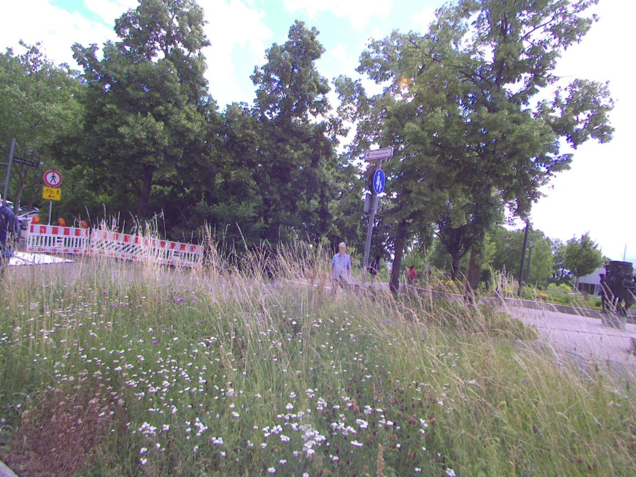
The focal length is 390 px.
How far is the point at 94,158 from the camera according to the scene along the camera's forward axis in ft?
64.6

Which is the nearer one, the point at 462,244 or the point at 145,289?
the point at 145,289

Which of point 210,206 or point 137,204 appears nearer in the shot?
point 210,206

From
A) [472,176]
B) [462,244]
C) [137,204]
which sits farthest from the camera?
[462,244]

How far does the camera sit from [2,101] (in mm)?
32038

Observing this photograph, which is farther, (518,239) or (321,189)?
(518,239)

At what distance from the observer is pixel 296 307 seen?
5485 mm

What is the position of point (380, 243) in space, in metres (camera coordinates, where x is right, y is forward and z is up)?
(7.88, 49.44, -0.69)

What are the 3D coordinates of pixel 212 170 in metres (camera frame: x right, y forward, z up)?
(-4.87, 18.03, 2.98)

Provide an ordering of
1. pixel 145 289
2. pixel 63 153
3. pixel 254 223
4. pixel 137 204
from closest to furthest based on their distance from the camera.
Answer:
pixel 145 289, pixel 63 153, pixel 254 223, pixel 137 204

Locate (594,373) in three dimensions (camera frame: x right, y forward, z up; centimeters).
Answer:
(505, 715, -237)

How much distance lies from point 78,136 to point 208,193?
218 inches

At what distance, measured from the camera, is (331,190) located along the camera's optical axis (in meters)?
19.4

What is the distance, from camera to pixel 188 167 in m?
17.2

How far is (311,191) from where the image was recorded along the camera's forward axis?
18.6 metres

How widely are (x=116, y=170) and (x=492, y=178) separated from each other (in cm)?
1424

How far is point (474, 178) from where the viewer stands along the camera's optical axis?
1126 centimetres

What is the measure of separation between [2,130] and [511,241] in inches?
2852

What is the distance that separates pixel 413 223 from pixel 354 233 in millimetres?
25094

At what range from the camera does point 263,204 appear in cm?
1888

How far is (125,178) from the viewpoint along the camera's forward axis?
60.0 ft

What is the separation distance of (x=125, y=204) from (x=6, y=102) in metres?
21.4

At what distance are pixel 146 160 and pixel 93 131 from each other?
4.42 metres
